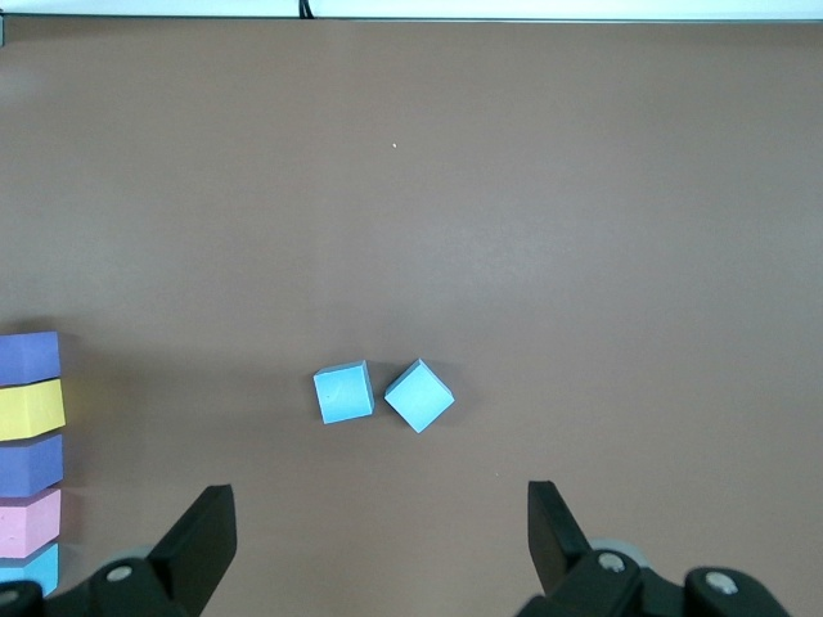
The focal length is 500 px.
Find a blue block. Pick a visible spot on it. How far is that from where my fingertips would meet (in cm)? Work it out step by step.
Where the fingertips would meet: at (381, 491), depth ≈ 16.4 cm
Blue block: at (418, 395), depth ≈ 60.3 cm
Ahead = object depth - fingertip depth = 60.3 - 16.4 = 43.9 cm
Right of the fingertips ≈ 1.5 cm
Down from the fingertips ≈ 4.3 cm
Total distance = √(ahead² + right² + down²) = √(43.9² + 1.5² + 4.3²) = 44.1 cm
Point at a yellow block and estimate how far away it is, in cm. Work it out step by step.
Pixel: (30, 408)
Opposite edges: (27, 386), (33, 436)
Apparent size = √((33 - 27)² + (436 - 386)²) = 50 px
Real size ≈ 6.2 cm
Depth = focal length · real size / apparent size = 500 · 6.2 / 50 = 62.0 cm
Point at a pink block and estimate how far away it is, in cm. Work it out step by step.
Pixel: (30, 521)
Opposite edges: (30, 498), (30, 554)
Apparent size = 554 - 498 = 56 px
Real size ≈ 6.9 cm
Depth = focal length · real size / apparent size = 500 · 6.9 / 56 = 61.6 cm
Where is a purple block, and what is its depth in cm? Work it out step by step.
Pixel: (30, 356)
Opposite edges: (26, 334), (30, 382)
Apparent size = √((30 - 26)² + (382 - 334)²) = 48 px
Real size ≈ 5.8 cm
Depth = focal length · real size / apparent size = 500 · 5.8 / 48 = 60.4 cm
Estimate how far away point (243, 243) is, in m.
0.65
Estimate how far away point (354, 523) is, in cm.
65.8
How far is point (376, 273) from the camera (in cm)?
64.7
